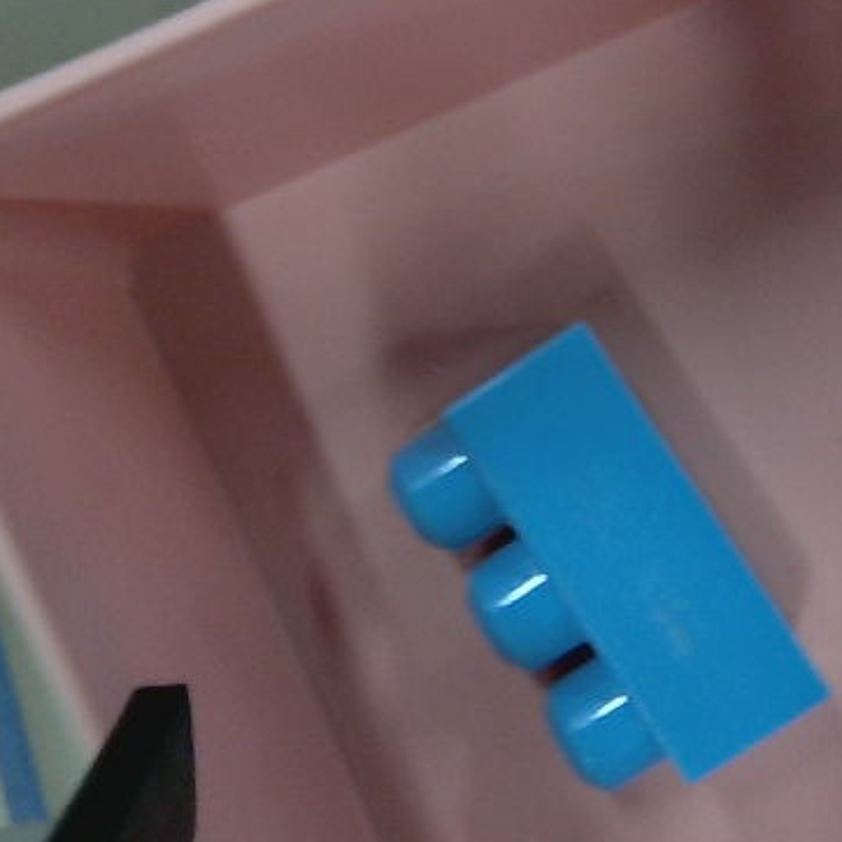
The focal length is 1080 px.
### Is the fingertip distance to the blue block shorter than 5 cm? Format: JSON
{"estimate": false}

